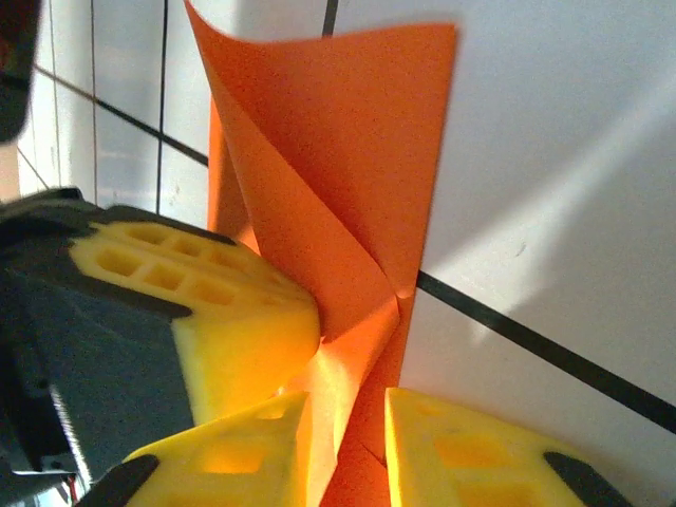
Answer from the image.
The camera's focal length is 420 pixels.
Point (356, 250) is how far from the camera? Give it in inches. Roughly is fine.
Around 4in.
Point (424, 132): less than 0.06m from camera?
nope
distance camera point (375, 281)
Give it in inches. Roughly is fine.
It's about 4in away.
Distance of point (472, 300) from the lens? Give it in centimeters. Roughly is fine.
Somewhere near 8cm.
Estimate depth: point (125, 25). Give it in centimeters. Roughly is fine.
It's 20cm away.
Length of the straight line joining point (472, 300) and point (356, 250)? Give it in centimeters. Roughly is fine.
About 3cm apart.
